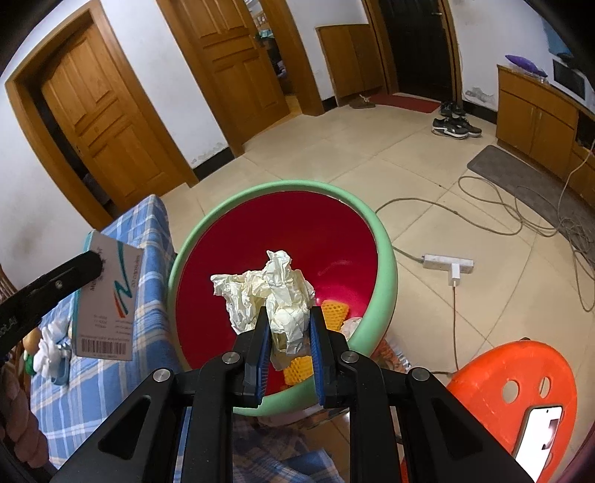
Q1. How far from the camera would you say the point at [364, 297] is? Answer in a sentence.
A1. The distance between the lens and the point at [364, 297] is 0.359 m.

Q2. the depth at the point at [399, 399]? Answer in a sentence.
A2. Relative to the camera, the point at [399, 399] sits at a depth of 0.061 m.

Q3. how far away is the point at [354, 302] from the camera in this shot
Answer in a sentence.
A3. The distance between the lens and the point at [354, 302] is 0.380 m.

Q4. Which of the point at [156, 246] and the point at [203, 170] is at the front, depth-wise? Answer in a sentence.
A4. Between the point at [203, 170] and the point at [156, 246], the nearer to the camera turns out to be the point at [156, 246].

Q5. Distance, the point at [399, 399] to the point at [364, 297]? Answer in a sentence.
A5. The vector from the point at [399, 399] to the point at [364, 297] has a length of 0.310 m.

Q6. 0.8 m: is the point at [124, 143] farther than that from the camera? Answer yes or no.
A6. Yes.

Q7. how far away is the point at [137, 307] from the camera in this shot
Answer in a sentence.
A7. Along the camera's viewing axis, the point at [137, 307] is 0.199 m out.

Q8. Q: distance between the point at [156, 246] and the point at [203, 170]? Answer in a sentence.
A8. Measured point to point, the point at [156, 246] and the point at [203, 170] are 1.653 m apart.

